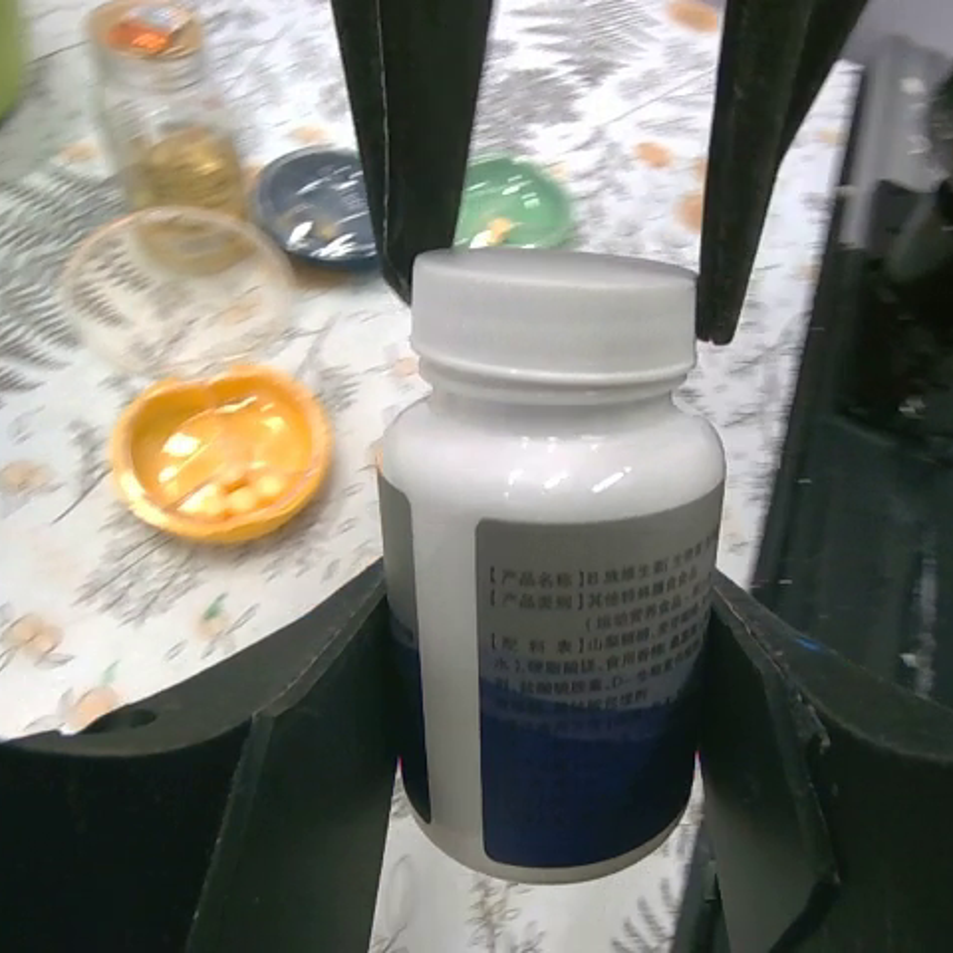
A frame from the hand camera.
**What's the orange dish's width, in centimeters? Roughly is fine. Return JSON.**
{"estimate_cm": 7}

